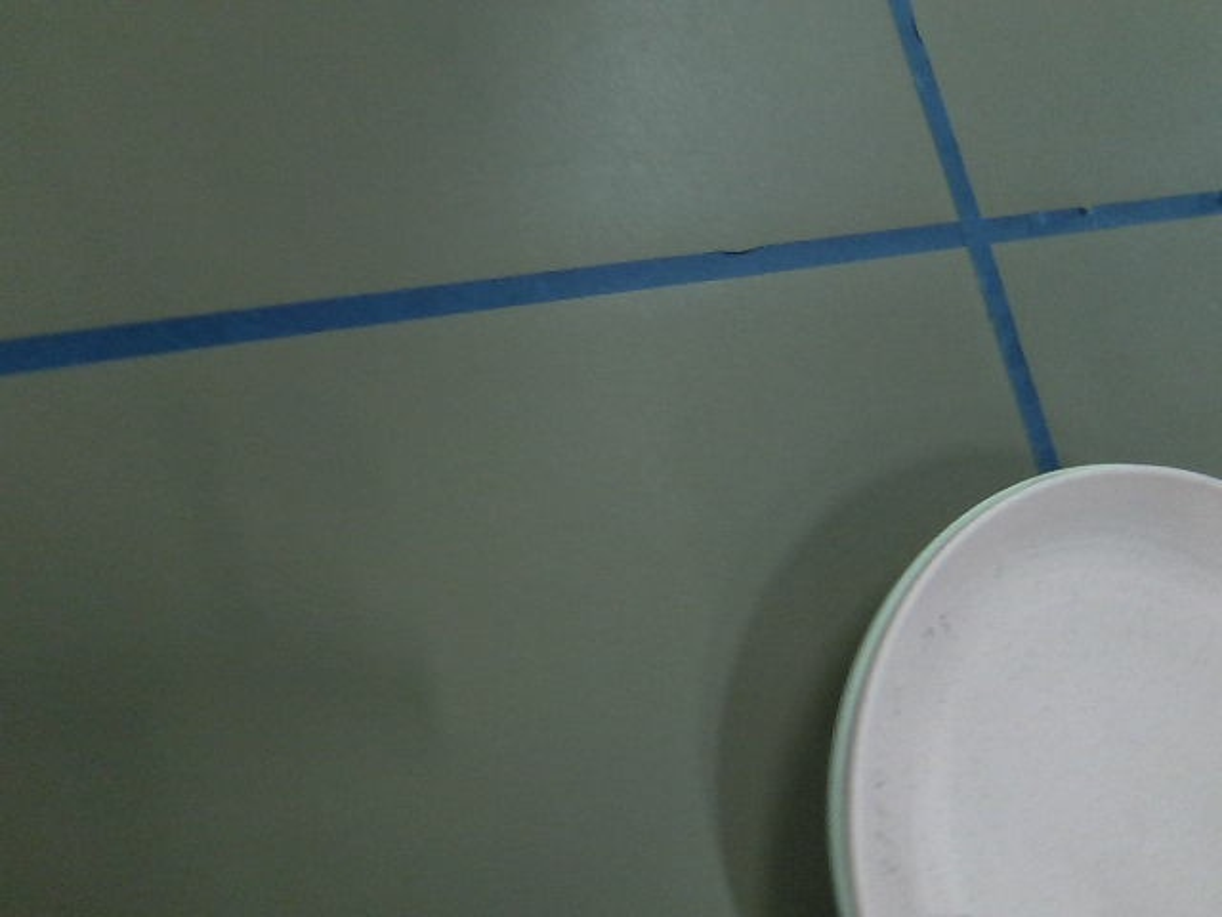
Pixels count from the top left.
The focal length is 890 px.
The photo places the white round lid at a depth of 28.7 centimeters.
